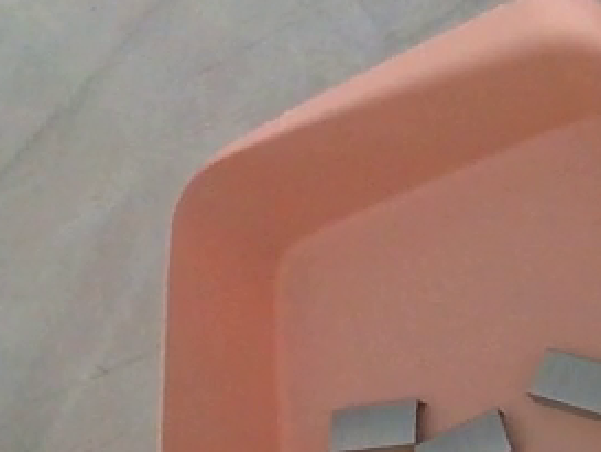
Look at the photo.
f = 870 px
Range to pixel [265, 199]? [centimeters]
26.4 centimeters from the camera.
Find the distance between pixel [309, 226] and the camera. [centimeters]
Around 27.3 centimeters.
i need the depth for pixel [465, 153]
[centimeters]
Estimated at 25.0 centimeters.
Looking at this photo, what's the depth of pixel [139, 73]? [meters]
Depth: 0.388 meters.
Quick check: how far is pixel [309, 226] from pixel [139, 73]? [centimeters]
That's roughly 15.1 centimeters.
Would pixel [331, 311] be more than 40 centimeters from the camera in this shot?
no
